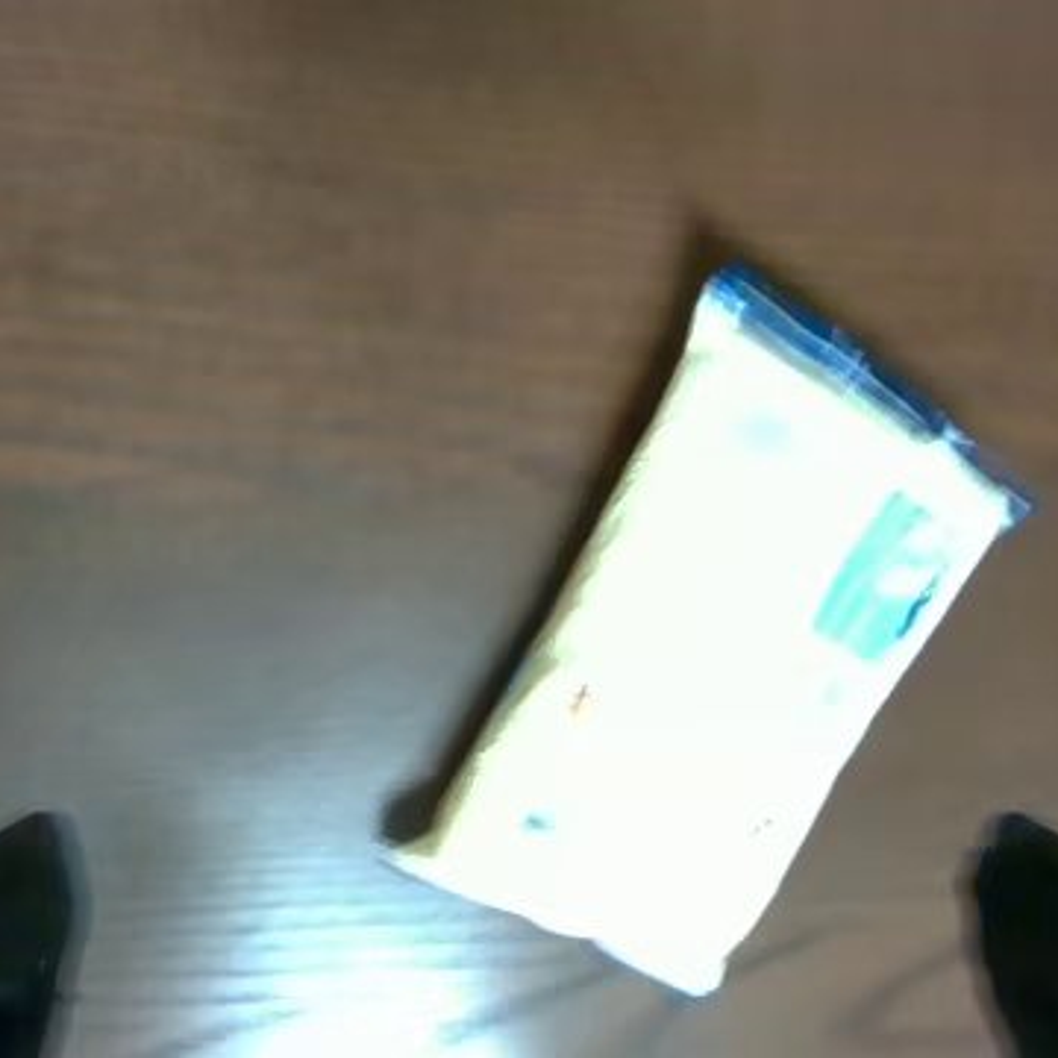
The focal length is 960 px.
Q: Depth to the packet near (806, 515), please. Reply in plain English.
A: Roughly 30.7 centimetres from the viewpoint.
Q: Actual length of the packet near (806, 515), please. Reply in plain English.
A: I make the packet near (806, 515) about 21.5 centimetres.
